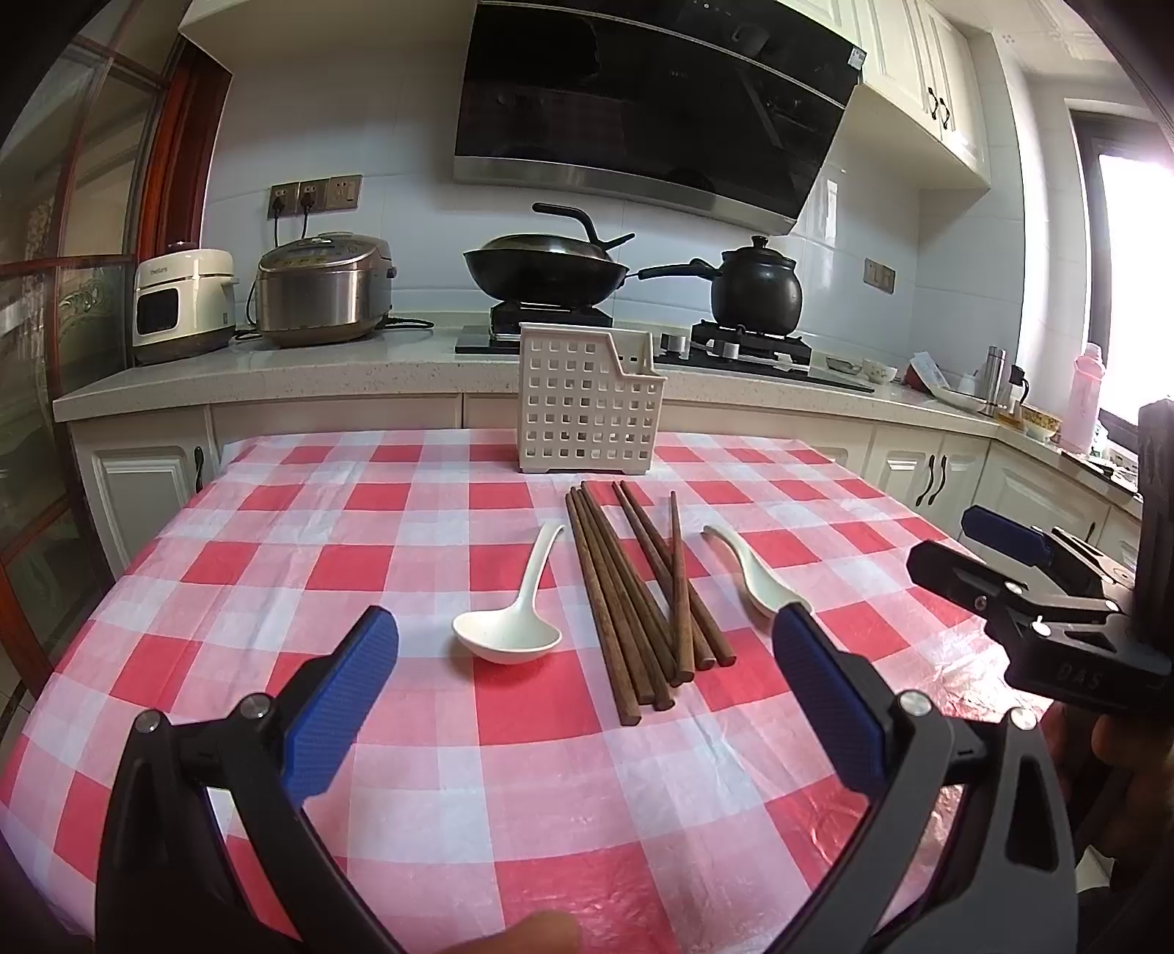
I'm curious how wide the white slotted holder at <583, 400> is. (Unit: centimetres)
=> 14.6
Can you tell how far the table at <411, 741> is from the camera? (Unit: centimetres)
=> 16.8
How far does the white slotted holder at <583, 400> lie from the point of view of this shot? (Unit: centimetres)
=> 44.6
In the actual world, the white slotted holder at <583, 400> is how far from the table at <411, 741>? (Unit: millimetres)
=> 350
